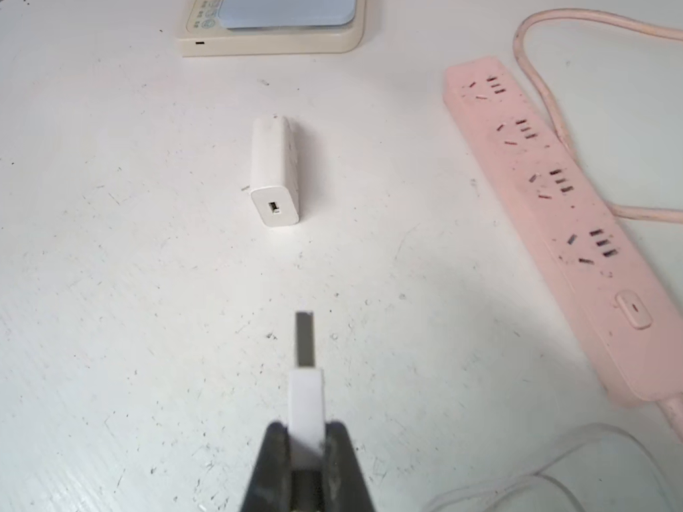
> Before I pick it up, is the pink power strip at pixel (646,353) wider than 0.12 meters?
No
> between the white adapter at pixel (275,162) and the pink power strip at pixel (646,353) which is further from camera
white adapter
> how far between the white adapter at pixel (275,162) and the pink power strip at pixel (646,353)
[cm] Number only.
22.6
